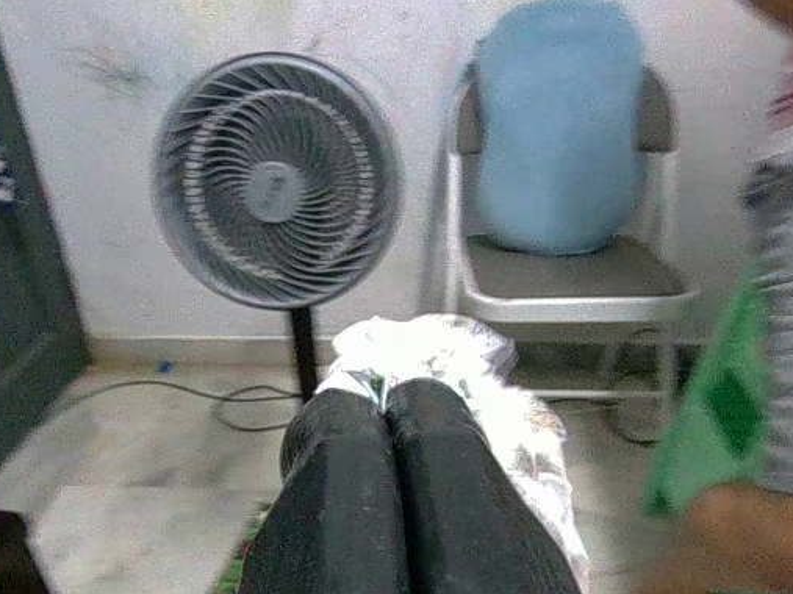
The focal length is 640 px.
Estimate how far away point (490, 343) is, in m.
0.12
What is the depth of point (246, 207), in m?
0.64
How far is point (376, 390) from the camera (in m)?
0.10
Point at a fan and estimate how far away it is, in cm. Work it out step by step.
Location: (279, 172)
Edge pixels: (191, 87), (361, 277)
Size in the image = √((361 - 191)² + (277 - 87)²) = 255 px
Physical size ≈ 24.7 cm
Distance from the camera = focal length × physical size / size in the image = 640 × 24.7 / 255 = 62.0 cm
